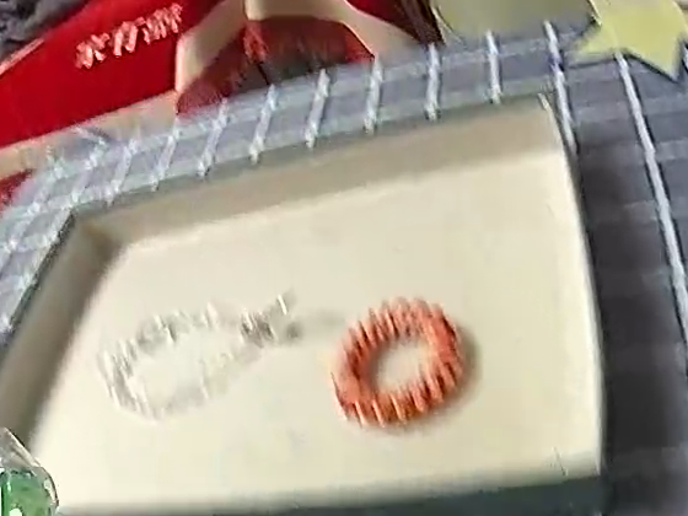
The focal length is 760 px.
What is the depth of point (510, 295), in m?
0.310
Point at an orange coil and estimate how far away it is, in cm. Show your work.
Position in the image: (409, 318)
Edge pixels: (334, 379), (460, 347)
Size in pixels = sqrt((460 - 334)^2 + (379 - 347)^2) = 130 px
Physical size: about 5.2 cm
Depth = focal length * physical size / size in pixels = 760 * 5.2 / 130 = 30.4 cm
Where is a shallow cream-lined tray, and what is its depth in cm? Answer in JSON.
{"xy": [457, 213], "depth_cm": 35.6}
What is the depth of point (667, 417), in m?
0.245
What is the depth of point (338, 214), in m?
0.390
